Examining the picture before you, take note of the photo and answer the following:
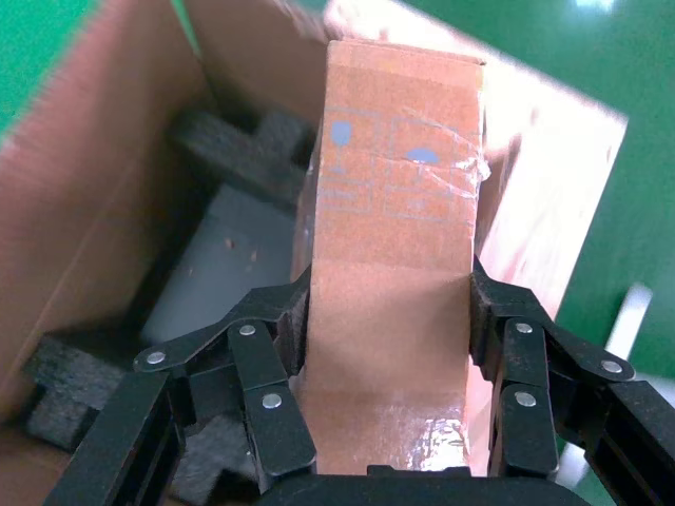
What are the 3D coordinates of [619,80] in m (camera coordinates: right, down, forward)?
(0.380, -0.233, 0.593)

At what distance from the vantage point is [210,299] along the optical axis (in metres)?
0.564

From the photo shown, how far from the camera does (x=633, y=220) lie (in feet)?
1.927

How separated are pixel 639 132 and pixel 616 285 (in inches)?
8.27

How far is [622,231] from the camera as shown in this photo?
586 mm

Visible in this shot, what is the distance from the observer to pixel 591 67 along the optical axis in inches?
23.27

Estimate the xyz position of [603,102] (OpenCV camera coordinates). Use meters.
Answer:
(0.355, -0.201, 0.589)

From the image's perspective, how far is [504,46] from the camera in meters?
0.585

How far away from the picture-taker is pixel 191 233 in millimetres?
561

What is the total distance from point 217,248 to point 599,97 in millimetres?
534

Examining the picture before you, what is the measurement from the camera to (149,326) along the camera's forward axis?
21.73 inches

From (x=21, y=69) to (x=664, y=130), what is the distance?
0.798 m

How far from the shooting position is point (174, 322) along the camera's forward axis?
556 mm

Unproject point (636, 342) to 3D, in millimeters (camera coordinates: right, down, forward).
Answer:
(399, 119, 582)

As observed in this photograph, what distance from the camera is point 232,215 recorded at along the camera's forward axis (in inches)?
22.35

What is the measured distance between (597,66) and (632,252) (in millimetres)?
253
